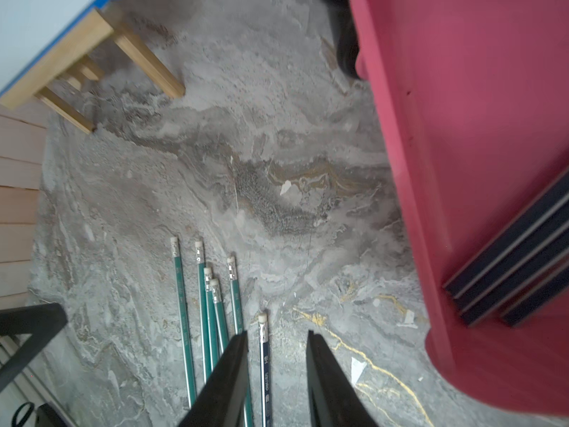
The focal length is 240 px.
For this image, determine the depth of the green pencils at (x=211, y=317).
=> 22.1cm
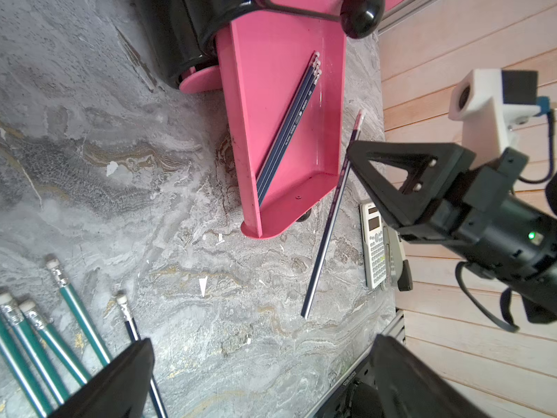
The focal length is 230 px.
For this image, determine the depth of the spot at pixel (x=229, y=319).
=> 25.4cm
